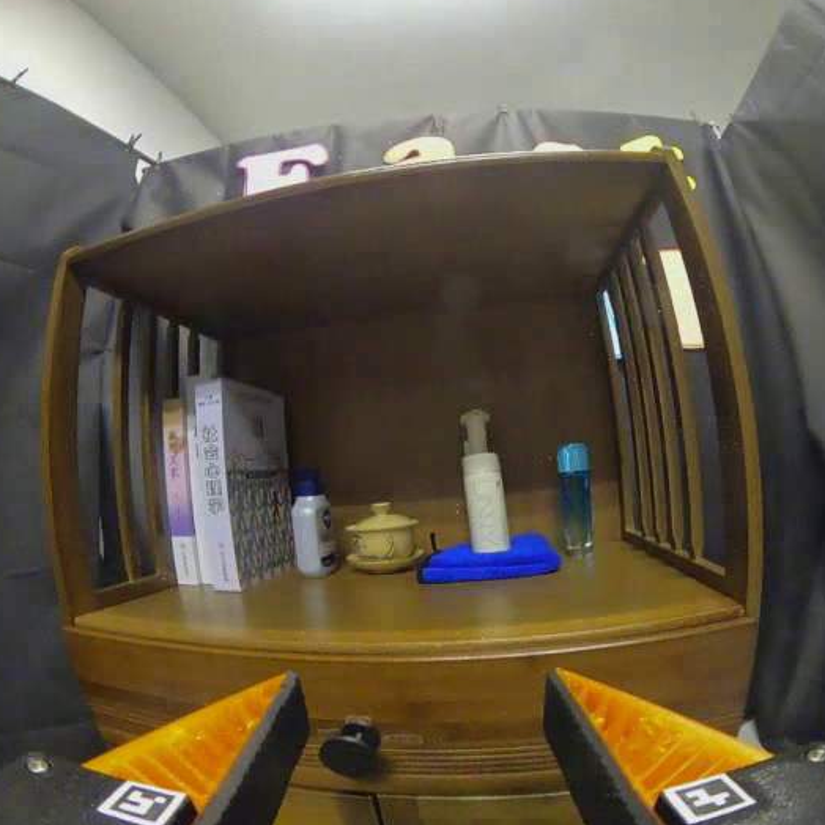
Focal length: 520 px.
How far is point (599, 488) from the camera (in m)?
0.64
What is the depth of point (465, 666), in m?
0.30
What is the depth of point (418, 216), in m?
0.40
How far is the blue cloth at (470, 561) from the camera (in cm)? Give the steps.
True span ≈ 13.1 cm
Edge pixels: (421, 569), (552, 550)
Span in the image = √((552 - 421)² + (569 - 550)²) = 132 px
Distance from the camera = focal length × true span / span in the image = 520 × 13.1 / 132 = 51.6 cm
